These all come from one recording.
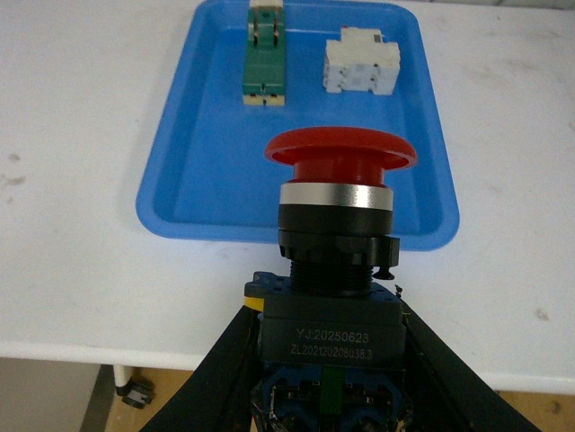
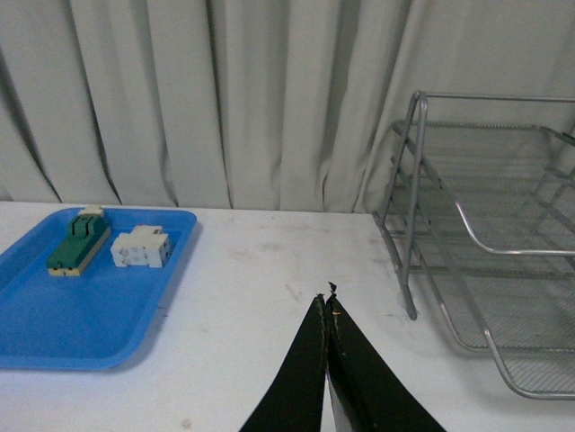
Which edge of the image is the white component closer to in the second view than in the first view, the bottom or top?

bottom

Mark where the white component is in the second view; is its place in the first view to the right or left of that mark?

right

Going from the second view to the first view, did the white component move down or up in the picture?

up

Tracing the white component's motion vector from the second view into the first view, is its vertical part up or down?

up

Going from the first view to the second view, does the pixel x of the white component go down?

yes

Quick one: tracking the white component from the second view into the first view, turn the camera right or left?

right

